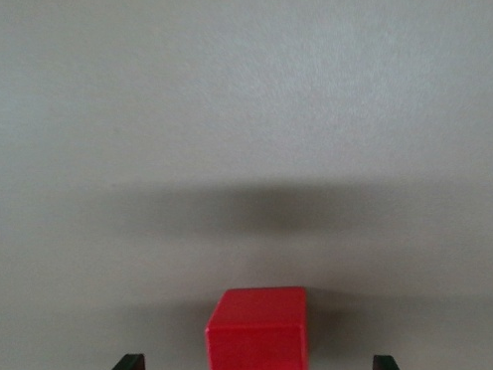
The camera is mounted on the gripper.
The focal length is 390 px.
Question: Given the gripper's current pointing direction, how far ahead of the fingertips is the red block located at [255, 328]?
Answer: ~14 millimeters

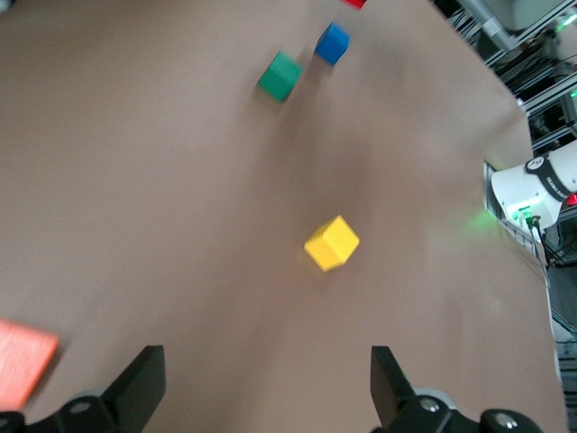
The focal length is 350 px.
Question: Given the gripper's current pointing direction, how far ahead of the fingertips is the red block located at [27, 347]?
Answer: ~98 millimeters

